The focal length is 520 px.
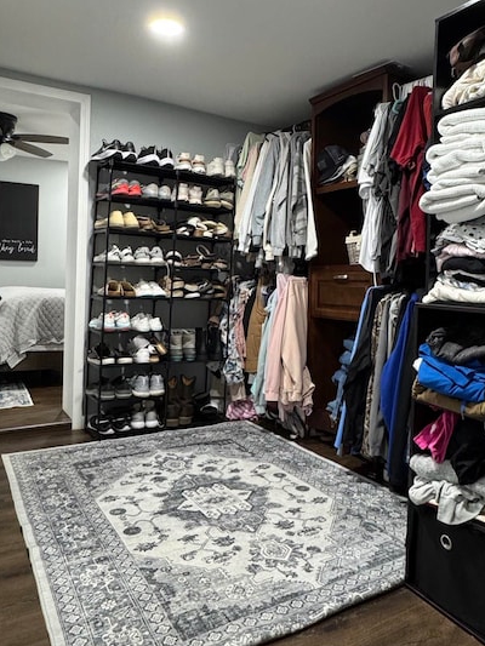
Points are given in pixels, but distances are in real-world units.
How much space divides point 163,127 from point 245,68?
1.02 m

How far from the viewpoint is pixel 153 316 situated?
3.97 m

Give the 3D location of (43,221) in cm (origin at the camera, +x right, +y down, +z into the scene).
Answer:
(-253, -131, 658)

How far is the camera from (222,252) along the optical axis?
14.2 ft

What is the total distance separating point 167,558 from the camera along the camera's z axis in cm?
212

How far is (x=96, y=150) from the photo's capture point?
3756 mm

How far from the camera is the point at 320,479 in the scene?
2932 mm

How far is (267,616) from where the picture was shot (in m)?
1.79

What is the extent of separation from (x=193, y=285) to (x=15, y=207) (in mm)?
3607

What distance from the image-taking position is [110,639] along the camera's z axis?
5.51 ft

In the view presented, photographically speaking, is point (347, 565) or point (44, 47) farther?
point (44, 47)

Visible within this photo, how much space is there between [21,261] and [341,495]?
5251mm

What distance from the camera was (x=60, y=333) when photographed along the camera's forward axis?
17.3 ft

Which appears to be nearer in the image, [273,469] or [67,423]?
[273,469]

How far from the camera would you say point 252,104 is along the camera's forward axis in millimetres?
3844

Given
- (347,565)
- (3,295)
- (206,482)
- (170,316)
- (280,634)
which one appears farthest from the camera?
(3,295)

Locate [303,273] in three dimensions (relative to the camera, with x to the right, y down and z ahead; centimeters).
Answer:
(46, -38, 385)

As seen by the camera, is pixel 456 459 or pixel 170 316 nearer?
pixel 456 459

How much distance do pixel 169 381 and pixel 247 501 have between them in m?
1.50

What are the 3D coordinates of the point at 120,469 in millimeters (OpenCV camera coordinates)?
(-687, 821, 3038)

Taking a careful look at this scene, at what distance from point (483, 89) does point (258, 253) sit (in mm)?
2389

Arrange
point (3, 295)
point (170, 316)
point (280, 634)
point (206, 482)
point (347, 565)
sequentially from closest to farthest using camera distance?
point (280, 634)
point (347, 565)
point (206, 482)
point (170, 316)
point (3, 295)

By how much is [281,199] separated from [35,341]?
2950 mm
